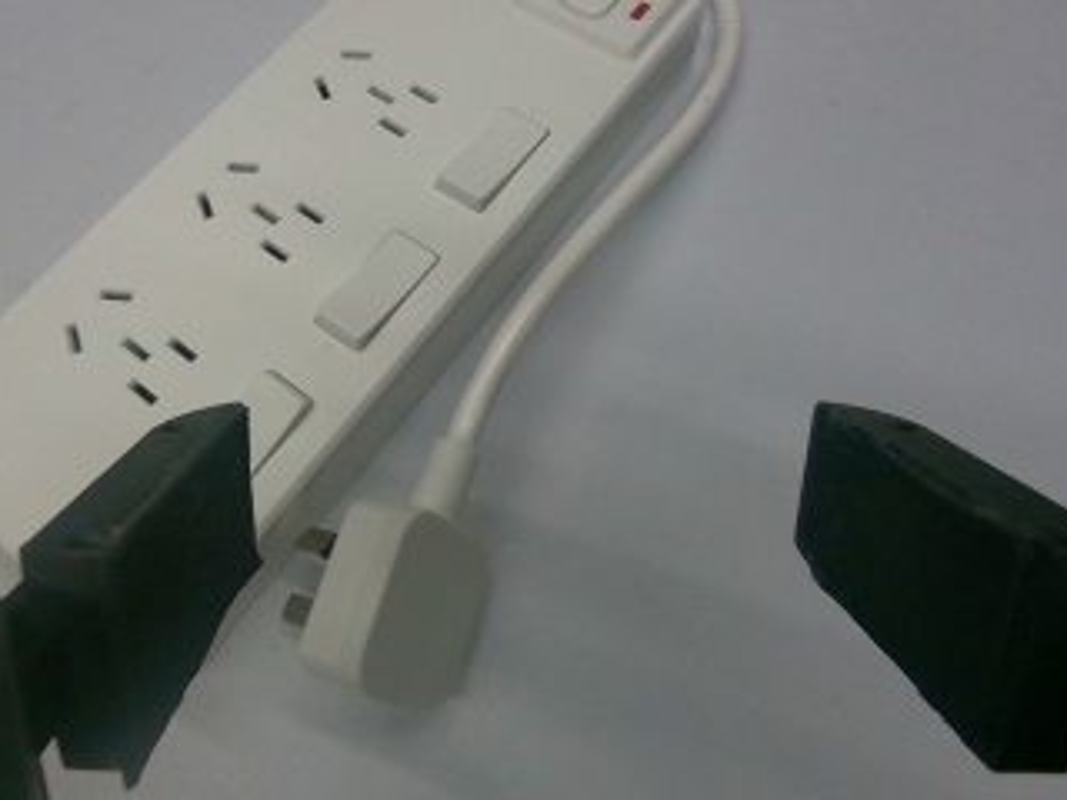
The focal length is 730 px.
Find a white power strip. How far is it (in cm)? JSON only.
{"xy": [285, 281], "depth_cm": 16.7}
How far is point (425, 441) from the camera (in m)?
0.177
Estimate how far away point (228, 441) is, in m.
0.090
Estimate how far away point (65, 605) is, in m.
0.065
